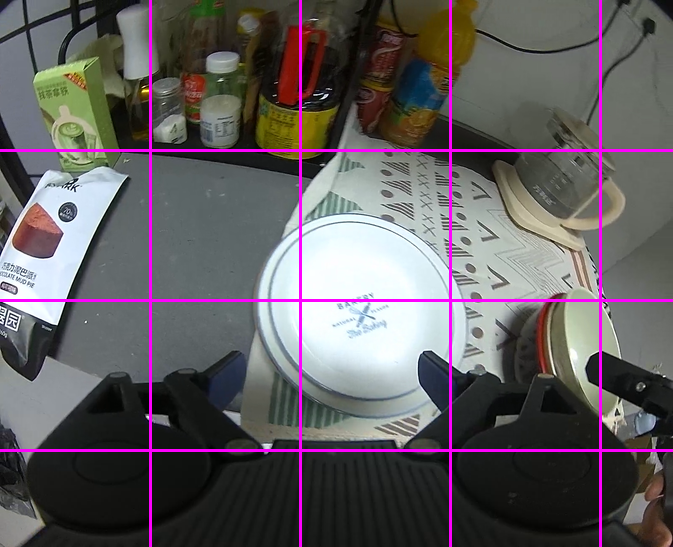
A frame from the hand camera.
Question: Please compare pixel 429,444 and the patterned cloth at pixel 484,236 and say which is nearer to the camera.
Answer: Should be pixel 429,444.

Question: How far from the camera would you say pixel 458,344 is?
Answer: About 28.5 cm from the camera.

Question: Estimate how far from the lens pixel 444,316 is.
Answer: Depth: 30.6 cm.

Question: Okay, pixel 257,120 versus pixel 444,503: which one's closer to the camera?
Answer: Should be pixel 444,503.

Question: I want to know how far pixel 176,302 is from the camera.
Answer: The camera is 28.4 cm from pixel 176,302.

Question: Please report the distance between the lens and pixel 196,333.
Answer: The camera is 27.6 cm from pixel 196,333.

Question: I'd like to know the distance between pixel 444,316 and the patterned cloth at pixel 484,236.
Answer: Estimated: 19.8 cm.

